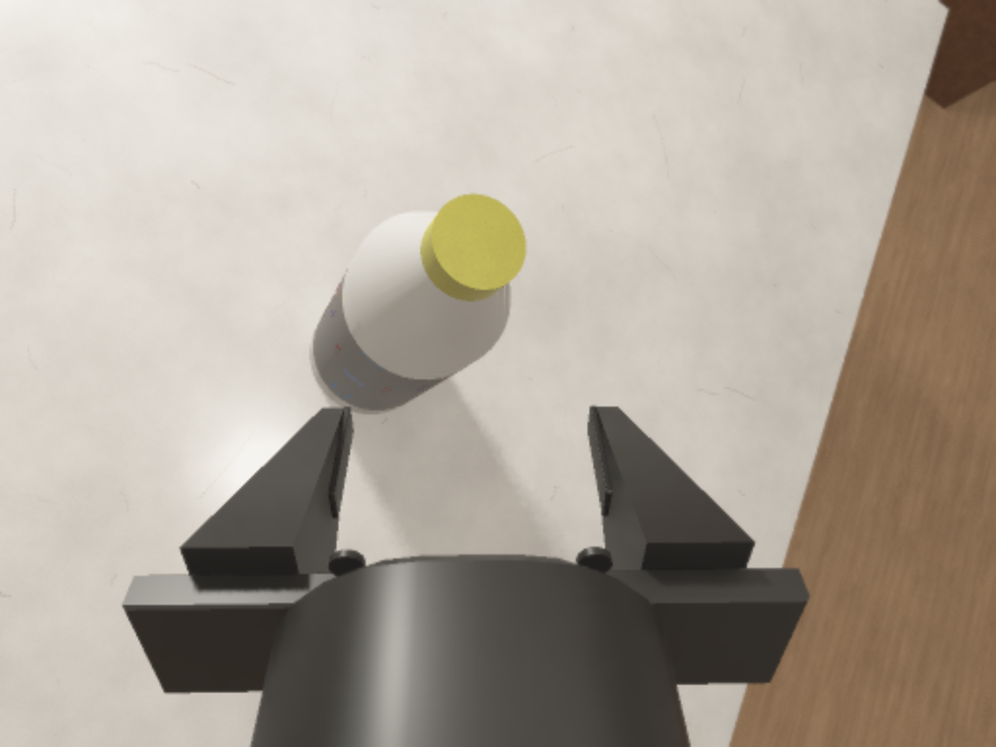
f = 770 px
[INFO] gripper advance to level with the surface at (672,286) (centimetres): 26.8
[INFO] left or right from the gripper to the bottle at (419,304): left
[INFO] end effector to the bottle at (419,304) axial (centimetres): 8.9
